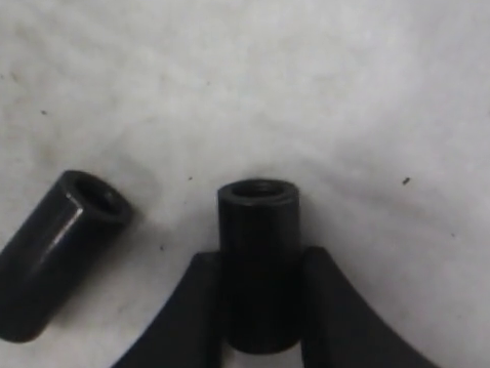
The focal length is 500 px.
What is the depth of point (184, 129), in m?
0.11
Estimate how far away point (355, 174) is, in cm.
11.5
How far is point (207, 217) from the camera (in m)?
0.12
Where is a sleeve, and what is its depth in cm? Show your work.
Location: (259, 230)
Endpoints: (256, 178), (268, 353)
Apparent size = √((268 - 256)² + (353 - 178)²) = 175 px
Real size ≈ 3.8 cm
Distance from the camera = focal length · real size / apparent size = 500 · 3.8 / 175 = 10.9 cm
